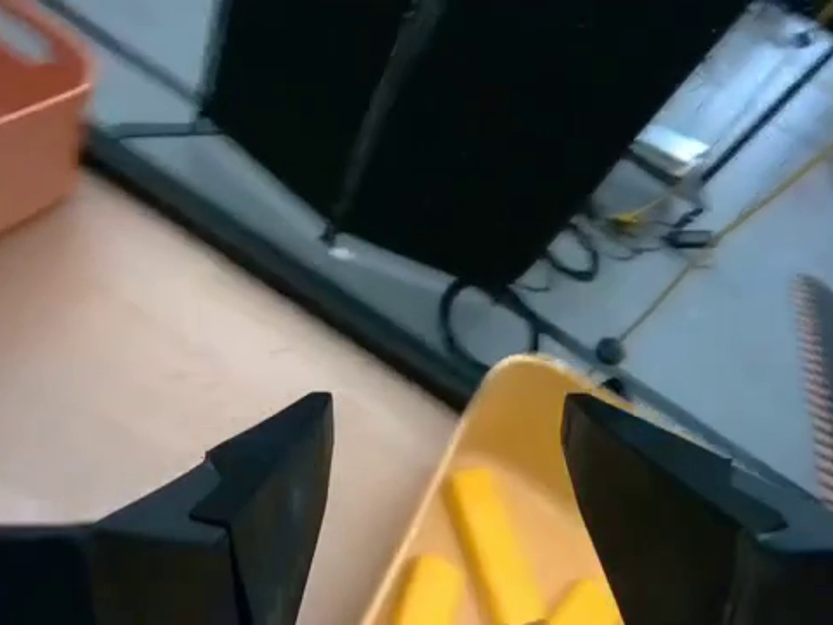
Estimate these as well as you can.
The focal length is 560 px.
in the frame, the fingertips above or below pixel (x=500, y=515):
above
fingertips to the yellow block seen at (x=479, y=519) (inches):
7.5
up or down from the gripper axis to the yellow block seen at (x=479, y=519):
down
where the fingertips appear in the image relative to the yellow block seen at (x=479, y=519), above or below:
above
